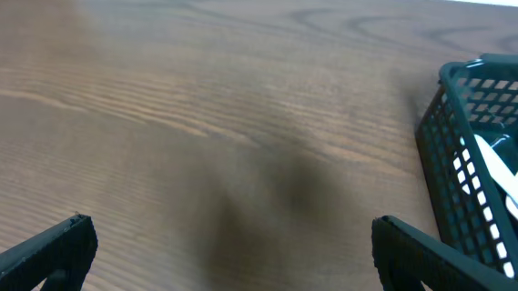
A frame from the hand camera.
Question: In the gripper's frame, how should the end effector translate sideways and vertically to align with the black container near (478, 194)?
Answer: Right 7.3 inches and down 2.7 inches

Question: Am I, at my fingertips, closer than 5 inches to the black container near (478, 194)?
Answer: No

